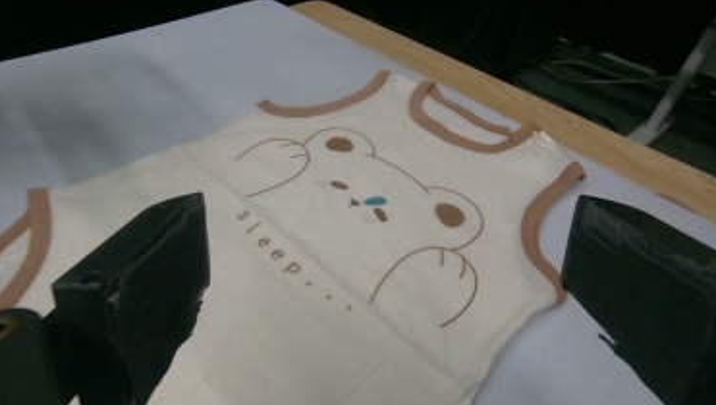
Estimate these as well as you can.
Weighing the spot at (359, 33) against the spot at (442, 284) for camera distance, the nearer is the spot at (442, 284).
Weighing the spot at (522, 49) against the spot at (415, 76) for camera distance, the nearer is the spot at (415, 76).
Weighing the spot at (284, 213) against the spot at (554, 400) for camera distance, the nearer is the spot at (554, 400).
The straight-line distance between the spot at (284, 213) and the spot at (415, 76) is 24.1 centimeters.
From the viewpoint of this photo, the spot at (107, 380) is 6.1 centimeters away.
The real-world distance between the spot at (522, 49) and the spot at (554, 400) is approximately 175.8 centimeters.
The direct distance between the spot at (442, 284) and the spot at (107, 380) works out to 21.8 centimeters.
